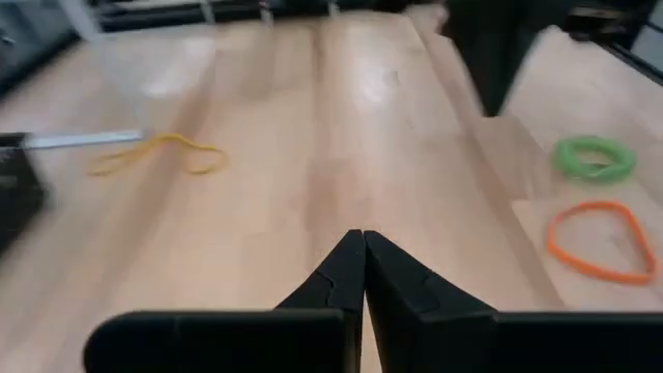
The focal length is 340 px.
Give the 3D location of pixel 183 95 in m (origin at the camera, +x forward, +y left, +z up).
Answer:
(0.381, 0.172, 0.107)

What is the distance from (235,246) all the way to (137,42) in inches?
18.25

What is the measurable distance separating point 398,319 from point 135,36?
0.643m

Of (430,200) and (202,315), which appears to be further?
(430,200)

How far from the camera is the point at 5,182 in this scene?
22.6 cm

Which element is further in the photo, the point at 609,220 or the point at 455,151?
the point at 455,151

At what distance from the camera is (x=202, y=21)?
55.2 cm

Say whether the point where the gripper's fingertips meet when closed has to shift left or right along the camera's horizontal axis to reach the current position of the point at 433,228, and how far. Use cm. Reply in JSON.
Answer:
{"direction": "right", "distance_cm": 5.5}

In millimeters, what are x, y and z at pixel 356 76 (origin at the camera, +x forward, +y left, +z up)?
(381, -26, 129)

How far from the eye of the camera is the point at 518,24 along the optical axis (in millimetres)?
216

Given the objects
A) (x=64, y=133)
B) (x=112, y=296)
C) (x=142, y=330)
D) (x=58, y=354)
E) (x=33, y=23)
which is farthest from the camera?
(x=33, y=23)

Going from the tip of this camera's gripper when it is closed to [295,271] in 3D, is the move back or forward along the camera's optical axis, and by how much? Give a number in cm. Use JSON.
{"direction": "forward", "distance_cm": 9.5}

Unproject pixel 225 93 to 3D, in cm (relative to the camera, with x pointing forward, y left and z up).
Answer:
(37.5, 12.2, 10.7)

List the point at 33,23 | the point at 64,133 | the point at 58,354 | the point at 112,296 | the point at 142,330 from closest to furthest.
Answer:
the point at 142,330, the point at 58,354, the point at 112,296, the point at 64,133, the point at 33,23

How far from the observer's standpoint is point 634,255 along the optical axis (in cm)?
19.3

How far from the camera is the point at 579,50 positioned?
38.6cm

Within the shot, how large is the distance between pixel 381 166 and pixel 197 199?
0.478 ft

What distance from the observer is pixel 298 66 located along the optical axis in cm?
41.1

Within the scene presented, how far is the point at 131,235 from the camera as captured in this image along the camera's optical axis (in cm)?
23.7

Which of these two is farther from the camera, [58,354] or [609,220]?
[609,220]

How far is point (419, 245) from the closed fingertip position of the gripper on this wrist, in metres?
0.111

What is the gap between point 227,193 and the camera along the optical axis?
25.9 cm

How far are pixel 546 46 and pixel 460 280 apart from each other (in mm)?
356

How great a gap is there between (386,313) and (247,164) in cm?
23.0

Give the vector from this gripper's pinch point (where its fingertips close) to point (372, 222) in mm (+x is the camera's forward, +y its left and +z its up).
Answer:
(117, -16, -3)

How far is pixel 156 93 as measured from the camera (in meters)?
0.391

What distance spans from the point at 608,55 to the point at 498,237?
31.5 centimetres
